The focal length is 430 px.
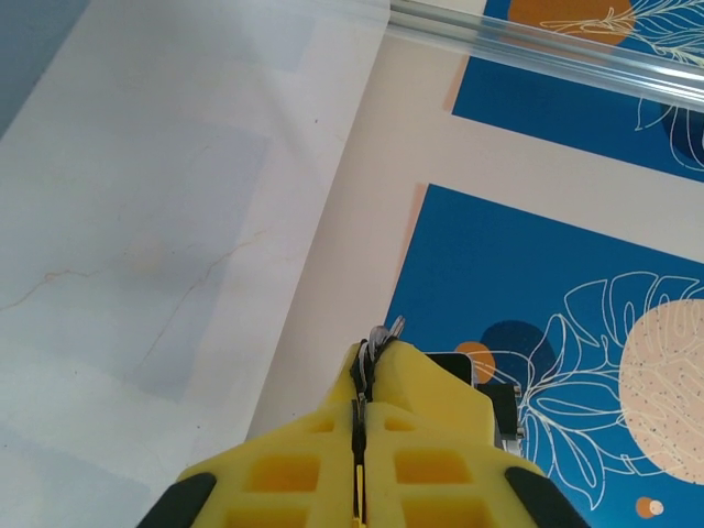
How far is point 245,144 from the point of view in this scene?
0.997 ft

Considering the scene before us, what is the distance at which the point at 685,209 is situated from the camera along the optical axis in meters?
0.598

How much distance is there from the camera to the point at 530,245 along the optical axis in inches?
24.07

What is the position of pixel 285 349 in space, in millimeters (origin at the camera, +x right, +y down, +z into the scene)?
(-96, 122, 617)

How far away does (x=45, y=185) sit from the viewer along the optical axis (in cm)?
15.7

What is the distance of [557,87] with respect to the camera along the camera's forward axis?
2.087 feet

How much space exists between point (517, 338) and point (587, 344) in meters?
0.095

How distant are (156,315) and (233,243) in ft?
0.308

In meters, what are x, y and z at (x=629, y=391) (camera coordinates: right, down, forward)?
(0.372, 0.172, 0.576)

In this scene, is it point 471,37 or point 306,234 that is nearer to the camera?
point 306,234

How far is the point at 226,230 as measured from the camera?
0.317 meters

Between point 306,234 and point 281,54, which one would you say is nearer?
point 281,54

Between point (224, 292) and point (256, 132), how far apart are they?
128mm

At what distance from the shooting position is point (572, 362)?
58.7 centimetres

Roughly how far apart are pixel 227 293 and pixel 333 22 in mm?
270

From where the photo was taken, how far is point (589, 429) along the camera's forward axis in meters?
0.574

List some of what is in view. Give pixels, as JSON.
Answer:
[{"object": "key", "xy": [384, 333]}]

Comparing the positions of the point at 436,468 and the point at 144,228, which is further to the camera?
the point at 144,228
